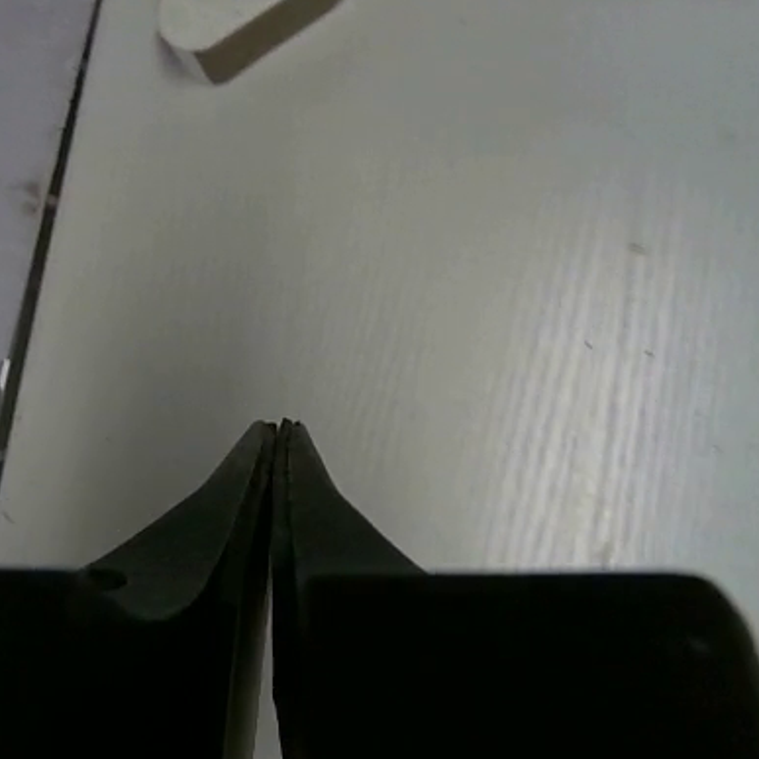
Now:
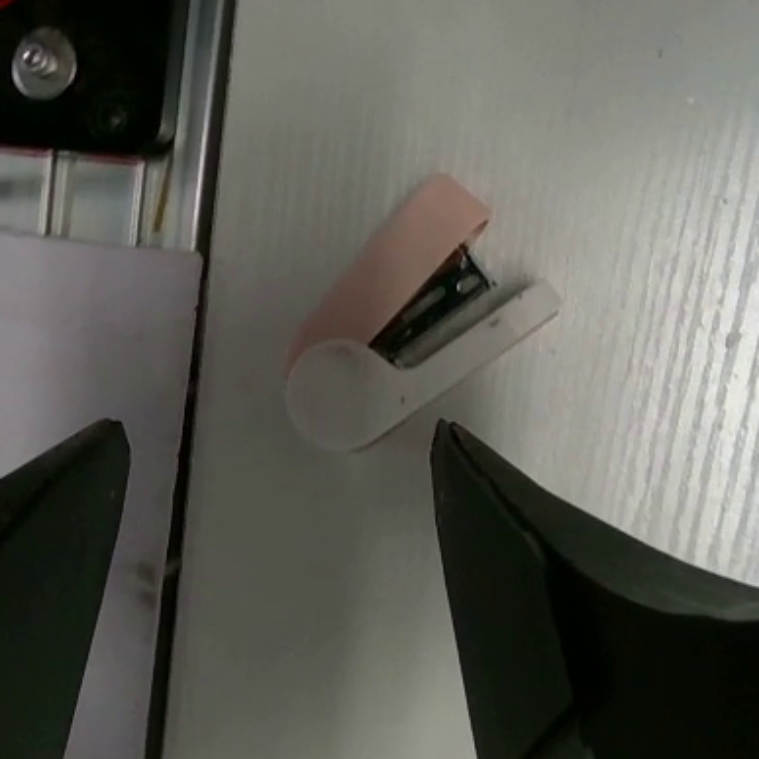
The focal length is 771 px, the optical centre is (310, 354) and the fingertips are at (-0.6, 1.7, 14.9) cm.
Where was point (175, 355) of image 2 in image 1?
[75, 27]
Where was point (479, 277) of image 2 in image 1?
out of view
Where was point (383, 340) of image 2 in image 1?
out of view
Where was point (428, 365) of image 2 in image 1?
out of view
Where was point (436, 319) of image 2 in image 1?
out of view
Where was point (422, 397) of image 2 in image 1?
[252, 13]
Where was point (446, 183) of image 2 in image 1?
out of view
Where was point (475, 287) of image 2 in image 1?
out of view
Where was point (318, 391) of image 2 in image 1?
[181, 8]
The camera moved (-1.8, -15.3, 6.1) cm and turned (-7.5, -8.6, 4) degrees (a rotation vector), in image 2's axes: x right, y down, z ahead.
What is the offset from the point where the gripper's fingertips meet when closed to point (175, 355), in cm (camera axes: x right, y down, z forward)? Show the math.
Match in image 1: (75, 27)
Lens distortion: small
Without the rotation = (75, 27) rotated by (7.5, 8.6, -4) degrees = (160, -71)
Parallax in y = -71 - 355 = -426 px
Pixels from centre = -71 - 354 = -425 px
Depth = (focal length × move down - pixels from centre × move ahead) / parallax = (771 × (-15.3) - (-425) × 6.1) / (-426) = (-11796.3 - (-2592.5)) / (-426) = -9203.8 / (-426) = 21.6 cm
Right of the camera = (x - centre x) × depth / focal length = (175 - 310) × 21.6 / 771 = -3.8 cm
Down from the camera = (y - centre y) × depth / focal length = (355 - 354) × 21.6 / 771 = 0.0 cm
From the fingertips = (right, down, depth) - fingertips = (-3.8, 0.0, 21.6) - (-0.6, 1.7, 14.9) = (-3.2, -1.7, 6.7) cm
Would the fingertips close on that exact spot? no
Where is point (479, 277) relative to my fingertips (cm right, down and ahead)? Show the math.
Match in image 1: out of view, so can't triangulate
Depth ≈ 17.3 cm
Right of the camera = (x - centre x) × depth / focal length = (479 - 310) × 17.3 / 771 = 3.8 cm
Down from the camera = (y - centre y) × depth / focal length = (277 - 354) × 17.3 / 771 = -1.7 cm
From the fingertips = (right, down, depth) - fingertips = (3.8, -1.7, 17.3) - (-0.6, 1.7, 14.9) = (4.4, -3.4, 2.4) cm
Would the fingertips close on that exact spot? no
